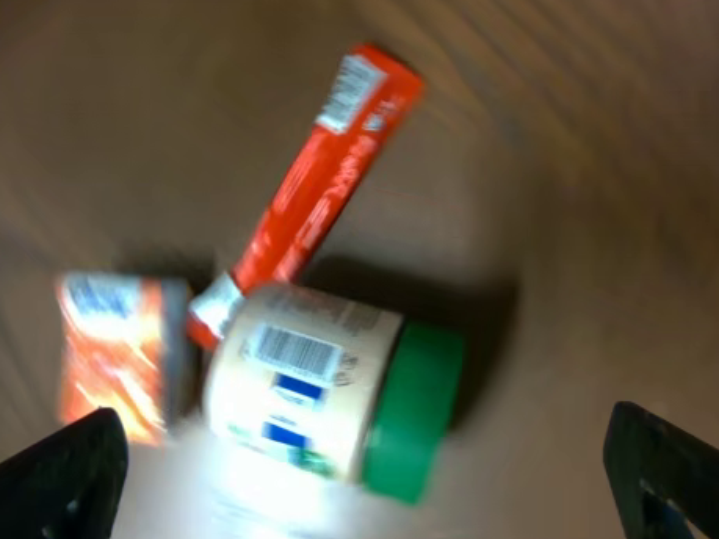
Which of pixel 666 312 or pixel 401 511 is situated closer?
pixel 666 312

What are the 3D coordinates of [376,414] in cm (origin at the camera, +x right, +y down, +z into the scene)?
(0.6, 4.8, 16.8)

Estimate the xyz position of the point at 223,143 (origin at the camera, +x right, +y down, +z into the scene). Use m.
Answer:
(-0.066, -0.061, 0.245)

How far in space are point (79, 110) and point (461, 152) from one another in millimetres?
197

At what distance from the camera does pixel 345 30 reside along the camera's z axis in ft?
0.759

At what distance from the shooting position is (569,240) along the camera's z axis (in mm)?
213

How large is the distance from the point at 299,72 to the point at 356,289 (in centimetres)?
10.4

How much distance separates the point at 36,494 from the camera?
0.234 ft

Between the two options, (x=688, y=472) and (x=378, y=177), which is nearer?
(x=688, y=472)

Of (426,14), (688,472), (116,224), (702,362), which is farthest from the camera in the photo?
(116,224)

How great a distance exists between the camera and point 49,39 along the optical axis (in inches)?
10.42

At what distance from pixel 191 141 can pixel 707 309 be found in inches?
9.43

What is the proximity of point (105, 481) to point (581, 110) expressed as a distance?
0.211 m

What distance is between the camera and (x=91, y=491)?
3.34 inches

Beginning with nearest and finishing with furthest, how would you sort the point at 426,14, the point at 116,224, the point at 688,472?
the point at 688,472 → the point at 426,14 → the point at 116,224

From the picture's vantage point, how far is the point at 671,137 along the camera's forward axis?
8.03 inches

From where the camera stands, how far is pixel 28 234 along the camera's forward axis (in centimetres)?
27.0

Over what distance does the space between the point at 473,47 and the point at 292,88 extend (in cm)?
8.4

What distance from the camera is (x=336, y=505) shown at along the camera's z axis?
237 mm

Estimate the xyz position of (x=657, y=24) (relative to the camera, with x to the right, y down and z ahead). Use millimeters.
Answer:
(121, -100, 204)

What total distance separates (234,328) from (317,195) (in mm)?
75

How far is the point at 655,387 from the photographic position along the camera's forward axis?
207 mm

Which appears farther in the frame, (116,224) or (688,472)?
(116,224)
